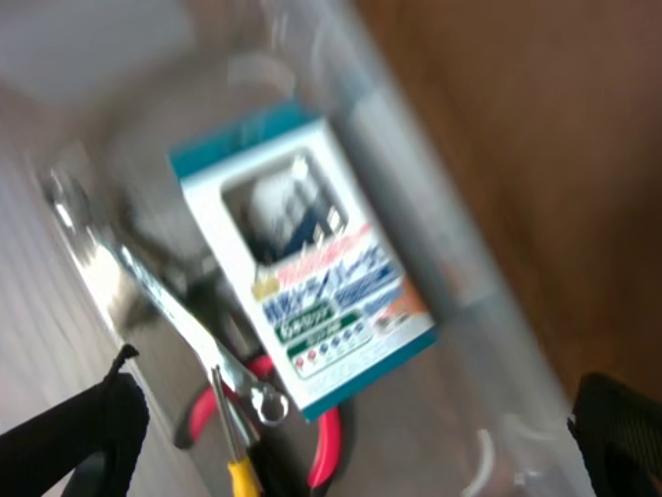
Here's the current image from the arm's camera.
Input: How far are the spot at pixel (637, 160) and the spot at pixel (413, 449) from each other (mm)?
Output: 206 mm
Input: How far are the spot at pixel (426, 218) and the spot at pixel (75, 47) from each other (mm)?
Output: 215 mm
Input: How far are the spot at pixel (626, 184) and the spot at pixel (79, 413) from each other (mm)?
Output: 276 mm
Input: In terms of distance from the camera, does the spot at pixel (202, 383) exceed the spot at pixel (79, 413)?
Output: yes
Input: Quick one: depth of the spot at pixel (637, 160) (mm)?
Output: 243 mm
Input: depth of the spot at pixel (626, 184)
(in mm)
Output: 243 mm
